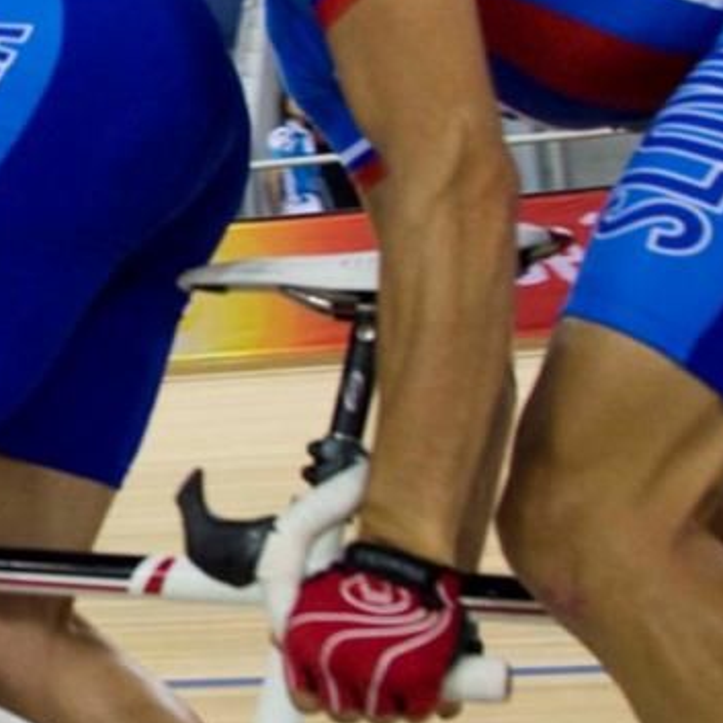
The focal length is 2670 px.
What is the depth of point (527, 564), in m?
1.746
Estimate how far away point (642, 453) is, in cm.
169.8
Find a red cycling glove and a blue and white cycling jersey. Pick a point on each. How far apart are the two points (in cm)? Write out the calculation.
Red cycling glove: at (375, 635), depth ≈ 166.0 cm
Blue and white cycling jersey: at (703, 44), depth ≈ 182.8 cm
Offset in the image plane ≈ 44.9 cm
Depth offset = 182.8 - 166.0 = 16.8 cm
Distance = √(offset in the image plane² + depth offset²) = √(44.9² + 16.8²) = 47.9 cm
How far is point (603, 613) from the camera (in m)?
1.704
